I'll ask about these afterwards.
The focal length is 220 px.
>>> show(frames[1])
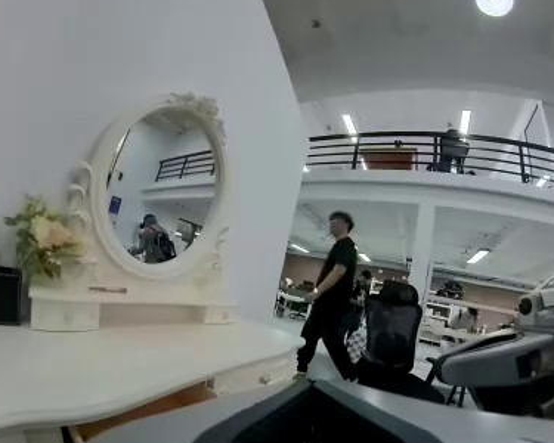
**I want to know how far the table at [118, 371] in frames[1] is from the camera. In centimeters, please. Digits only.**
34.4

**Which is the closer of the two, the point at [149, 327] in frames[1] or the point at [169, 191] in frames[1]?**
point at [149, 327] in frames[1]

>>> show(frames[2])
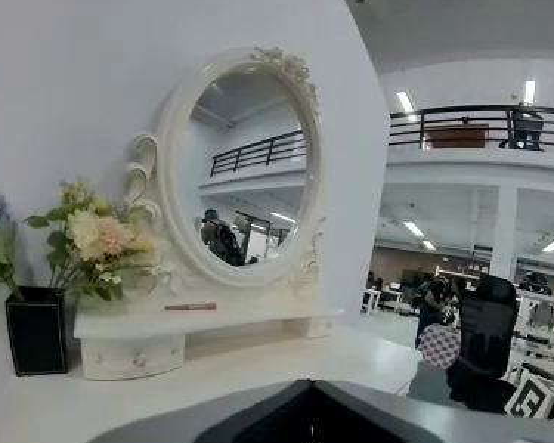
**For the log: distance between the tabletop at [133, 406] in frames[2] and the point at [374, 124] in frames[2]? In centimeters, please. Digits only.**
151.0

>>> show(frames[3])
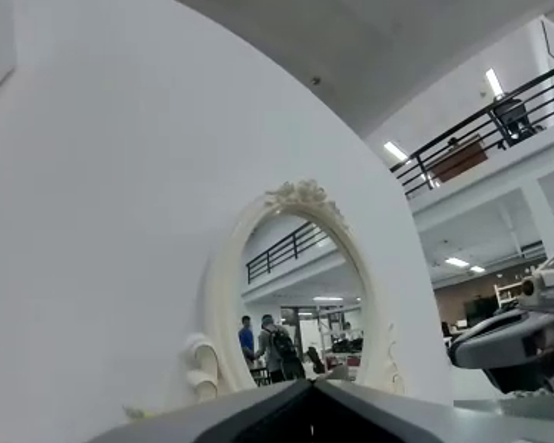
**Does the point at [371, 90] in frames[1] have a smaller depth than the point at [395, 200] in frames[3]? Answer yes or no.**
No.

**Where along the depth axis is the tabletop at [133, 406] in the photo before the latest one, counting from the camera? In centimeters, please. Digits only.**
22.9

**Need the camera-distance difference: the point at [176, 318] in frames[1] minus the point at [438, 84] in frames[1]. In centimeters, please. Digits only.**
-306.5

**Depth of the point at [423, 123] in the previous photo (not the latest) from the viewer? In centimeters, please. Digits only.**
321.6

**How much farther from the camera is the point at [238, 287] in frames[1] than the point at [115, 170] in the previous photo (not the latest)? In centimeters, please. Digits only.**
72.4

